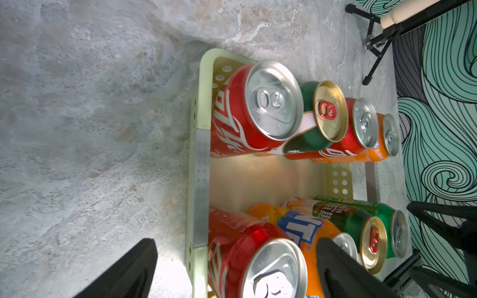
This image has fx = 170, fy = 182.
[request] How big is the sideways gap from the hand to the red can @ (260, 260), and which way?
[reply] 1.6 centimeters to the right
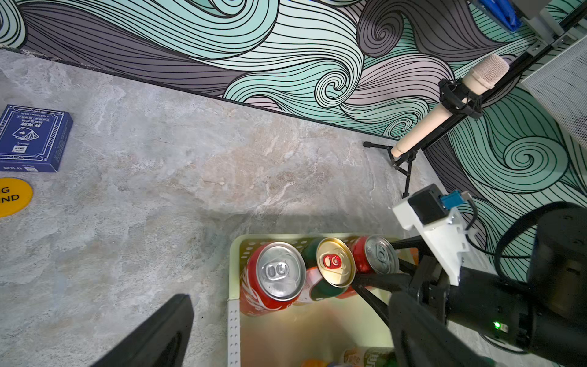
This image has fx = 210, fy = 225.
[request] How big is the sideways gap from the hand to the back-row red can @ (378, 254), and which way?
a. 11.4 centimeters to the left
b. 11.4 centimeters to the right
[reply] b
